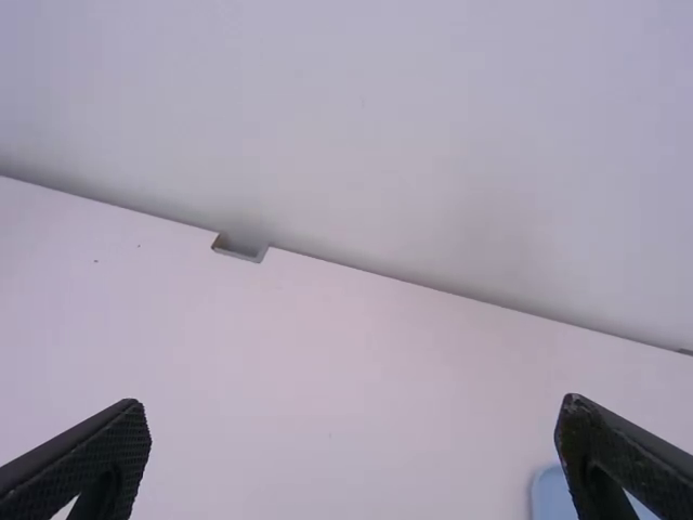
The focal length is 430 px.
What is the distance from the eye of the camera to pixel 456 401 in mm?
429

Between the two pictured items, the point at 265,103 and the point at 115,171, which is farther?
the point at 115,171

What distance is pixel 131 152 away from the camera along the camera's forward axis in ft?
1.659

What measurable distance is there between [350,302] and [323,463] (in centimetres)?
18.1

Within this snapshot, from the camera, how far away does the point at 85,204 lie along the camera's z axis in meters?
0.538

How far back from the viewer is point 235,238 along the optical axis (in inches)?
22.32

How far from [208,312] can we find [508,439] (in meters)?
0.332

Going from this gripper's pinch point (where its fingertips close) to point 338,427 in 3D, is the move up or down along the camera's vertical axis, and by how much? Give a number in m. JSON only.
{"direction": "down", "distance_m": 0.116}

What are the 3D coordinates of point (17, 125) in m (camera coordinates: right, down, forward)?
(-0.403, -0.171, 0.514)

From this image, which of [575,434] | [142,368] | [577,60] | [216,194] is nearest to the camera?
[575,434]

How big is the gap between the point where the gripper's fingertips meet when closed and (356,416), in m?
0.329

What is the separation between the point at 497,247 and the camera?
486mm

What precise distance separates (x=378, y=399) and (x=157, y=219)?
0.354m

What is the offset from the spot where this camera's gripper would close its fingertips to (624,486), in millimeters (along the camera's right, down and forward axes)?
(46, 3, -23)

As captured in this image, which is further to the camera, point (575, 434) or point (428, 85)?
point (428, 85)

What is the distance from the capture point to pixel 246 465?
36.2 centimetres

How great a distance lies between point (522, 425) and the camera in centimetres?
42.2

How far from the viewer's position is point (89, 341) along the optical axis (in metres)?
0.415

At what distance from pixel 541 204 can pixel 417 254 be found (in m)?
0.151

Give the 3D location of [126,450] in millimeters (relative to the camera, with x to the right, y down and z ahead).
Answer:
(-46, 38, 87)

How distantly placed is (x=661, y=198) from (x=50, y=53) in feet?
2.053

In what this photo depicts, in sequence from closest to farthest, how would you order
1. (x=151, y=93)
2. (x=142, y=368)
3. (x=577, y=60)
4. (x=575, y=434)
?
(x=575, y=434) < (x=577, y=60) < (x=142, y=368) < (x=151, y=93)

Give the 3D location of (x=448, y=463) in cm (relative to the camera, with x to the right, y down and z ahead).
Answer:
(9.2, 18.2, 38.7)

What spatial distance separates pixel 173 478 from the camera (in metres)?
0.347

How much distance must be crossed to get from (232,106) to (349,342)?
0.901 ft

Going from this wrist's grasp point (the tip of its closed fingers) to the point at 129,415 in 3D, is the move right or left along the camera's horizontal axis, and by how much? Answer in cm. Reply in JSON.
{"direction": "left", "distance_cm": 4.6}

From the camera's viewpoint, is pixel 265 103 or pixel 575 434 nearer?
pixel 575 434
